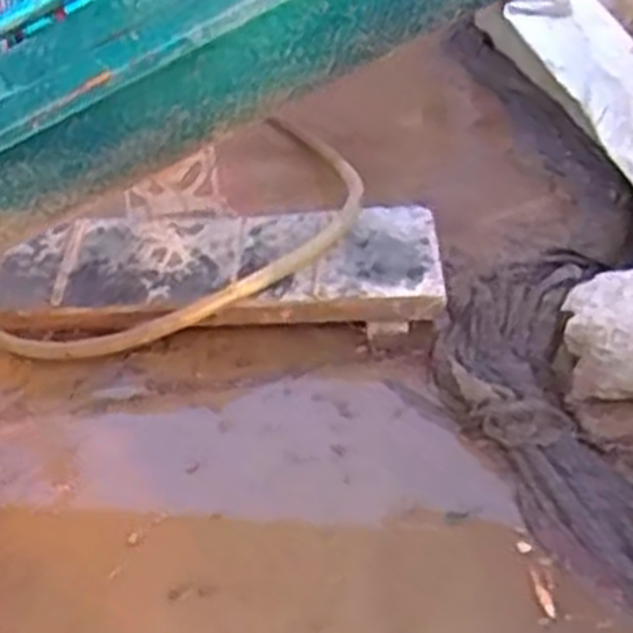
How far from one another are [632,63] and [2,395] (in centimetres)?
149.0

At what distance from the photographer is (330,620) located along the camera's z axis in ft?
4.793

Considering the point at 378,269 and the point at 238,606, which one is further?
the point at 378,269

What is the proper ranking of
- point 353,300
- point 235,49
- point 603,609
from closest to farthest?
1. point 235,49
2. point 603,609
3. point 353,300

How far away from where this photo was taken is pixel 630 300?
1747 millimetres

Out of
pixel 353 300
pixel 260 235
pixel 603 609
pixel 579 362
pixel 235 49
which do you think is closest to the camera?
pixel 235 49

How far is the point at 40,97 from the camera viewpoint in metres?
1.163

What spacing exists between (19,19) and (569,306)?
1050 mm

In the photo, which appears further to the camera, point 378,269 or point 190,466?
point 378,269

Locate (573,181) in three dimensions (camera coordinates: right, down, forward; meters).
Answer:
(0.544, -0.289, 2.200)

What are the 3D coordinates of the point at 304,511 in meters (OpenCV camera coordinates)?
(-0.020, 0.315, 1.665)

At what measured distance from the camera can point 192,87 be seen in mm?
1236

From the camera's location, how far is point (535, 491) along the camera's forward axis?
5.138ft

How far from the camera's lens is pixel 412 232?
6.550 ft

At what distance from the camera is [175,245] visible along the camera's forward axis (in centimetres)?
200.4

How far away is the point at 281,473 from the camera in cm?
169.4

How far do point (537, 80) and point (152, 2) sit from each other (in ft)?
4.901

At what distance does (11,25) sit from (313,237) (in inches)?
37.79

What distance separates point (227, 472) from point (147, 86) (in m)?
0.735

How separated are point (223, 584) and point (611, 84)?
1295 mm

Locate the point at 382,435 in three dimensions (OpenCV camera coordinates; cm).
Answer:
(10.7, 19.5, 170.0)

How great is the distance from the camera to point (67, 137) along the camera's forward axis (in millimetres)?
1219

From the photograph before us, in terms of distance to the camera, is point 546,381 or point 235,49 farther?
point 546,381
